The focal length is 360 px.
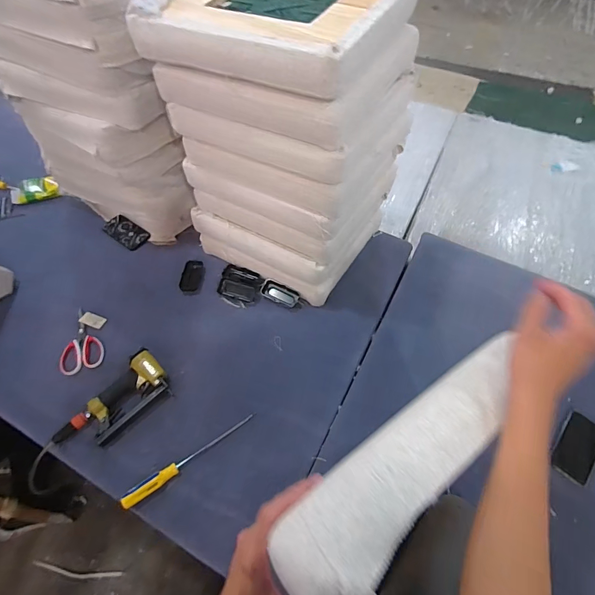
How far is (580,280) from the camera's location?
1376 millimetres

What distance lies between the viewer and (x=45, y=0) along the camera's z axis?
72.9 cm

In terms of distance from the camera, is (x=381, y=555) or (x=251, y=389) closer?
(x=381, y=555)

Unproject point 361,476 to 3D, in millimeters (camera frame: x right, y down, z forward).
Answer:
(65, 181, 370)

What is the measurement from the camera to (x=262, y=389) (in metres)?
0.90

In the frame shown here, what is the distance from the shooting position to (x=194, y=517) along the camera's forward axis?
0.77 m

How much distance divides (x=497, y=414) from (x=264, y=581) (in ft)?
1.00

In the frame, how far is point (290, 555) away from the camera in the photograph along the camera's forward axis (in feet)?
1.11

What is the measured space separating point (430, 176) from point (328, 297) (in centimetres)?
105.4

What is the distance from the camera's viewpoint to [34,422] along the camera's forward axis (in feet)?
2.78

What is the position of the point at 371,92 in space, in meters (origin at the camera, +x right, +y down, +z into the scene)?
(0.153, -0.424, 0.724)

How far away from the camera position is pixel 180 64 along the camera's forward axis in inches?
27.75

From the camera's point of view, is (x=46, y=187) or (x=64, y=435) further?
(x=46, y=187)

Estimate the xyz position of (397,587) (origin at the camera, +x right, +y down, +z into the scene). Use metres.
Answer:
(0.158, 0.458, 0.583)

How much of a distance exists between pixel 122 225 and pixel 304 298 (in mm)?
694

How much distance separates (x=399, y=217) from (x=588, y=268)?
0.76m

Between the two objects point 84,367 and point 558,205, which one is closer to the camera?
point 84,367

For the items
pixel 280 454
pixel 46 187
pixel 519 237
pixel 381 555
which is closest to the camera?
pixel 381 555

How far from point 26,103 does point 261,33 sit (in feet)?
2.63

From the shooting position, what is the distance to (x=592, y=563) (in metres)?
0.72

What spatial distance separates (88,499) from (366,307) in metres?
1.42

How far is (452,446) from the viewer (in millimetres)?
393

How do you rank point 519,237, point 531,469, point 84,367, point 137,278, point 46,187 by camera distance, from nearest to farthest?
point 531,469, point 84,367, point 137,278, point 46,187, point 519,237
